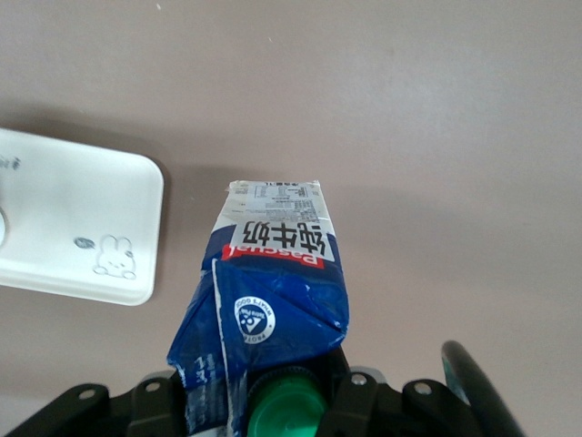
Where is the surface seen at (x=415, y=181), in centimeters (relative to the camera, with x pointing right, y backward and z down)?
(16.6, -47.7, -5.2)

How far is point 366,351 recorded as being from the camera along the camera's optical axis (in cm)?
55.6

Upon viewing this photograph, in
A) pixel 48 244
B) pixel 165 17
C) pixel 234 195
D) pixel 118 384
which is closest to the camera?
pixel 234 195

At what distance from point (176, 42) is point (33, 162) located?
0.805 feet

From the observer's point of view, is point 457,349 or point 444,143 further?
point 444,143

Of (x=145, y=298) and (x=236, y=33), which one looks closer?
(x=236, y=33)

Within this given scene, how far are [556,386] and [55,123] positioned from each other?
0.858 m

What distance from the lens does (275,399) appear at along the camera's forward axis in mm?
111

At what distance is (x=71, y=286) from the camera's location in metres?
0.508

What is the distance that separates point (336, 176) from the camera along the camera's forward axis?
18.62 inches

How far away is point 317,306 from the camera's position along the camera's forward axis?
121 millimetres

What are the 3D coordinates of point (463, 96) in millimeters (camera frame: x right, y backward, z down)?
(217, -446, -157)

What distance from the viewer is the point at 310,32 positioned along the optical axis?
421 mm

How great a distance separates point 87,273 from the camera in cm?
50.2

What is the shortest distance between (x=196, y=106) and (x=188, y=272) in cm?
23.2

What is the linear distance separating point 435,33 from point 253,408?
0.462 m

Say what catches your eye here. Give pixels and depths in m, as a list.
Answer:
- blue carton [272,282]: 0.121 m
- green cap [285,406]: 0.112 m

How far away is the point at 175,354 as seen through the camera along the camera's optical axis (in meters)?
0.114
